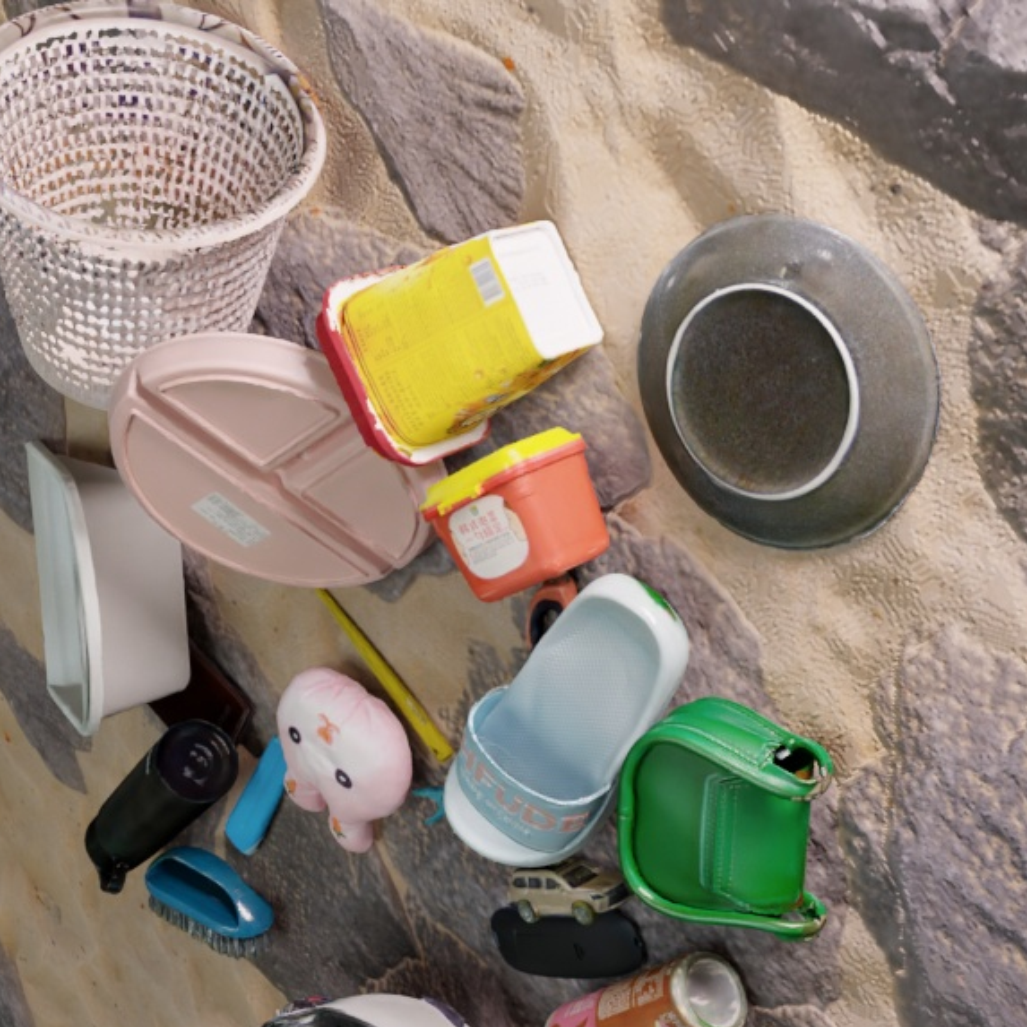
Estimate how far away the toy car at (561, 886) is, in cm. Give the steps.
Opposite edges: (508, 892), (629, 892)
Real size: about 7.9 cm
Size in the image = 629 - 508 = 121 px
Focal length: about 1640 px
Distance = focal length * real size / size in the image = 1640 * 7.9 / 121 = 107.1 cm
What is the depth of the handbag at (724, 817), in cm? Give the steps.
Opposite edges: (724, 698), (724, 925)
Real size: about 13.0 cm
Size in the image = 925 - 698 = 227 px
Distance = focal length * real size / size in the image = 1640 * 13.0 / 227 = 93.9 cm
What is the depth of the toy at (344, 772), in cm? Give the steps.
Opposite edges: (344, 673), (344, 849)
Real size: about 12.9 cm
Size in the image = 849 - 673 = 176 px
Distance = focal length * real size / size in the image = 1640 * 12.9 / 176 = 120.2 cm
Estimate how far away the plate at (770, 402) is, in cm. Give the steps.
Opposite edges: (789, 215), (789, 549)
Real size: about 17.3 cm
Size in the image = 549 - 215 = 334 px
Distance = focal length * real size / size in the image = 1640 * 17.3 / 334 = 84.9 cm
